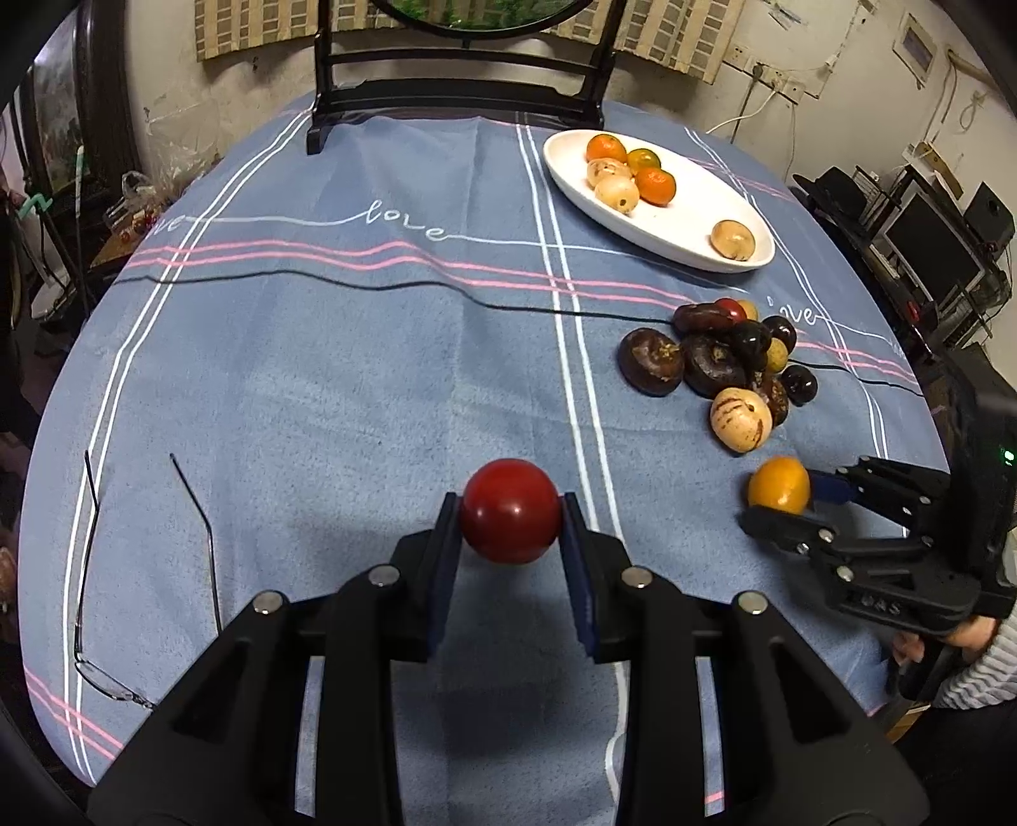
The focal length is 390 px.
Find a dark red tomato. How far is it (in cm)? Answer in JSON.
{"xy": [510, 517], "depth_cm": 10.6}
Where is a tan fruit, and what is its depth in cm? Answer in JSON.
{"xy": [739, 417], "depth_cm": 19.6}
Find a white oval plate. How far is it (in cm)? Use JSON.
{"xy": [675, 230], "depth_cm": 32.5}
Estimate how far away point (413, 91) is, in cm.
35.7
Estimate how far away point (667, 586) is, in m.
0.072
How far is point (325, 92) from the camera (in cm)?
31.3
